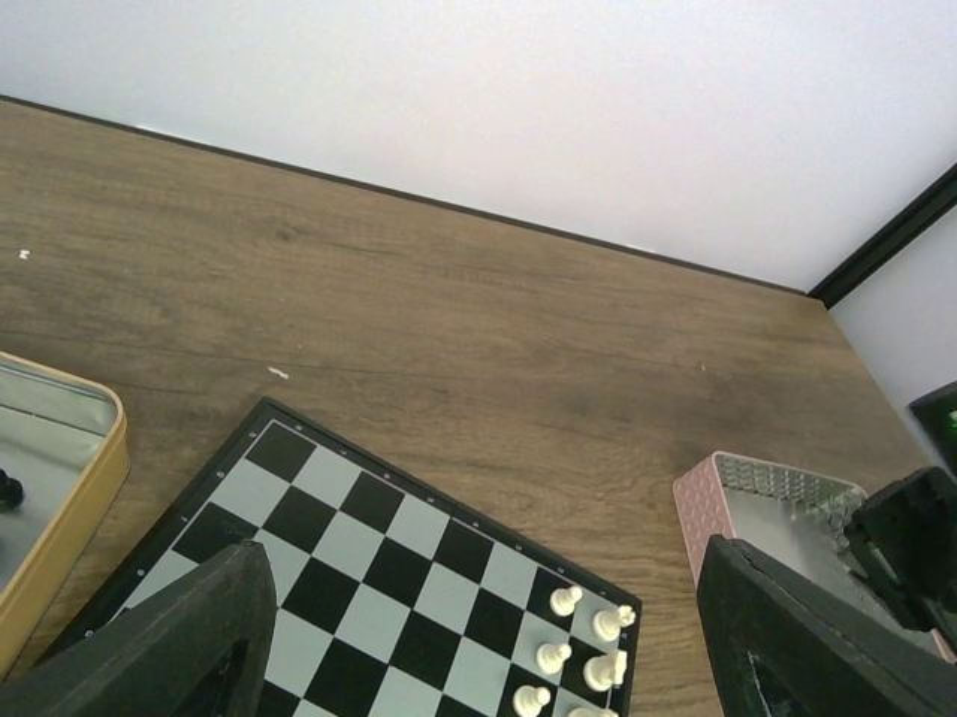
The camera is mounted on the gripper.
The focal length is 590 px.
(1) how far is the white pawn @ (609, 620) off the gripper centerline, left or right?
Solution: right 0.077 metres
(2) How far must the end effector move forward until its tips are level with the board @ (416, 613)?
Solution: 0.165 metres
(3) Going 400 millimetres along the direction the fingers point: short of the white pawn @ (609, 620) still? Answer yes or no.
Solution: no
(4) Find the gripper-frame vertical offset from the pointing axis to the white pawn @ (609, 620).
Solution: down 0.226 metres
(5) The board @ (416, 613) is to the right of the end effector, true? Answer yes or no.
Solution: no
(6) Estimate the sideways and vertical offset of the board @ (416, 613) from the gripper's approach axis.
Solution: left 0.039 metres, down 0.192 metres
